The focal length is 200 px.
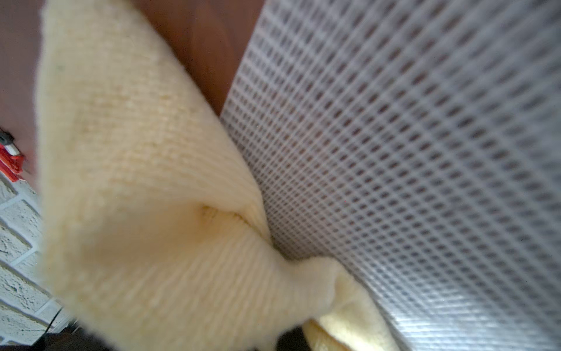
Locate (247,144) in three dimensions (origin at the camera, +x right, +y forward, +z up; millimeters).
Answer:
(-9, 71, 10)

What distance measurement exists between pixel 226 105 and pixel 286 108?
0.02m

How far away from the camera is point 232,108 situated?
0.07 m

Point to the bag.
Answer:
(425, 152)

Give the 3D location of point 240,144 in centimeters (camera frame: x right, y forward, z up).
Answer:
(-1.2, 7.3, 1.0)

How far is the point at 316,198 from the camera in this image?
73 mm

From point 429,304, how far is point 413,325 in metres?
0.02

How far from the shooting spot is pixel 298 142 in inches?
2.43

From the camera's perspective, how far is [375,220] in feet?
0.22

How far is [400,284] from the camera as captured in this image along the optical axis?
0.07 metres

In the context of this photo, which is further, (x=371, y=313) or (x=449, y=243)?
(x=371, y=313)

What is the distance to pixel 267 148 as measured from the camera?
2.69 inches

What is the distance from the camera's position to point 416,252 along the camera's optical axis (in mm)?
64

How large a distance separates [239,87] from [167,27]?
2.8cm

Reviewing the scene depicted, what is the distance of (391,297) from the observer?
80 millimetres

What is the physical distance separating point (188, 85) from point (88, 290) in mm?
69

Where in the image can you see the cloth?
(136,197)

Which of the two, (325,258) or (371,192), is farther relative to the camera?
(325,258)

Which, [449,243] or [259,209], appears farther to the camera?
[259,209]
